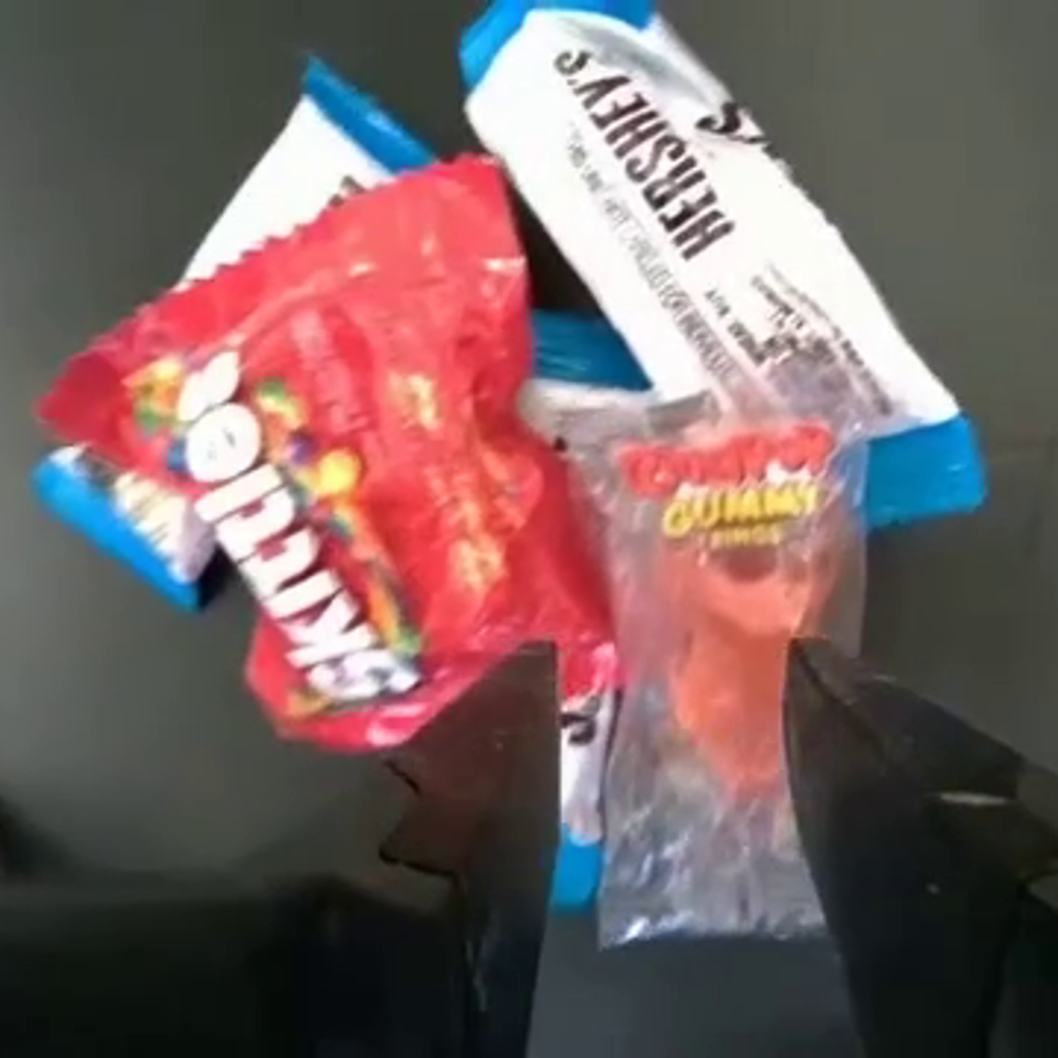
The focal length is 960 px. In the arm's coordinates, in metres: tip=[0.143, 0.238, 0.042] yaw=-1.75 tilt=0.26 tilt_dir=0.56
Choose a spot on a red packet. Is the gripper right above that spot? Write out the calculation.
Red packet: pixel (307, 386)
Where the gripper would land: (692, 647)
Gap right in the picture ≈ -0.051 m
Gap up in the picture ≈ 0.033 m
Picture right, in the arm's axes = (cos(yaw), sin(yaw)) = (cos(-1.75), sin(-1.75)) = (-0.178, -0.984)
Picture up, in the arm's axes = (-sin(yaw), cos(yaw)) = (0.984, -0.178)
Move = gap right × picture right + gap up × picture up = -0.051 × (-0.178, -0.984) + 0.033 × (0.984, -0.178) = (0.042, 0.044) m
Target = tip + move = (0.143, 0.238) + (0.042, 0.044) = (0.185, 0.282) m
Distance to move = √(0.042² + 0.044²) = 0.061 m
Lined up (within 0.02 m)? 0.061 ≥ 0.02, so no
